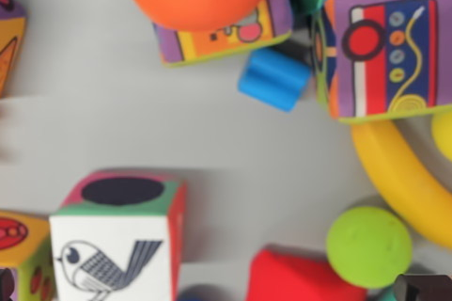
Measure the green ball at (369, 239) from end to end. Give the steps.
Actual span ~ 5.9 cm
Edge pixels: (369, 207), (369, 288)
Apparent span = 288 - 207 = 81 px
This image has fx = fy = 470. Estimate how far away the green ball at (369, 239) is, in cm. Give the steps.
Depth = focal length * actual span / apparent span = 470 * 5.9 / 81 = 34.2 cm
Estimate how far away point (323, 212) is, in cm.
38.9
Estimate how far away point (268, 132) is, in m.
0.37
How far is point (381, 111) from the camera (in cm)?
28.6
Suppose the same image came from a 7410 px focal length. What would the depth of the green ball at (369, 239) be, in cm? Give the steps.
Depth = focal length * actual span / apparent span = 7410 * 5.9 / 81 = 539.7 cm
